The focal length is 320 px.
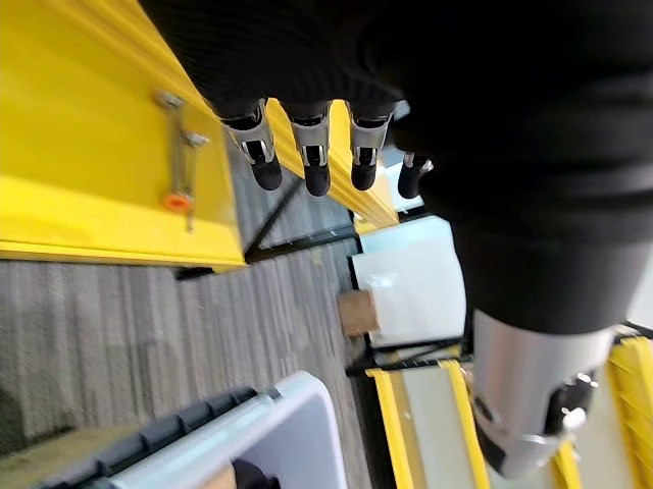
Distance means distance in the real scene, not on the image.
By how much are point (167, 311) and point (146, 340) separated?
89 millimetres

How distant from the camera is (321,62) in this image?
0.231 ft

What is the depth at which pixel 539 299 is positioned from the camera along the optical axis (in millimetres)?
59

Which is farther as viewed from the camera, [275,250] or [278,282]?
[278,282]

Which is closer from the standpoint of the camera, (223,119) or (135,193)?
(223,119)

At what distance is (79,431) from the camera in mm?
568

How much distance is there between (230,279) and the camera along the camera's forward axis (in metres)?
1.029

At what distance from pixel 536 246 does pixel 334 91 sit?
59mm

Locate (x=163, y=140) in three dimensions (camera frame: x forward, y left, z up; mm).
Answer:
(647, 342, 248)

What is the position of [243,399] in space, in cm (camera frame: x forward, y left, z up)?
(30.2, 8.5, -12.9)

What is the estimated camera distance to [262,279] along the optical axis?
3.908ft

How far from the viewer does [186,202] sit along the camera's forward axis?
641 mm

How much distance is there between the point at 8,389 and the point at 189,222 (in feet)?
1.297

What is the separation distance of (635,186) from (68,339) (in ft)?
2.600

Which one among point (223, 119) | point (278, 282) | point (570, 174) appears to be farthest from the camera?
point (278, 282)

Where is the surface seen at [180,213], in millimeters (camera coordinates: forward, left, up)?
(647, 309, 100)

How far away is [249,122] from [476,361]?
0.117 meters

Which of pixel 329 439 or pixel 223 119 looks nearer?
pixel 223 119

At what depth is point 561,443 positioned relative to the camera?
0.241 feet

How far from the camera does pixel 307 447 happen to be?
39.4 centimetres

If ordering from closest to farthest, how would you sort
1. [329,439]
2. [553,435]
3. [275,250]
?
1. [553,435]
2. [329,439]
3. [275,250]

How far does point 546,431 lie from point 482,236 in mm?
48

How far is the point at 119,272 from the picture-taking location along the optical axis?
0.719 metres
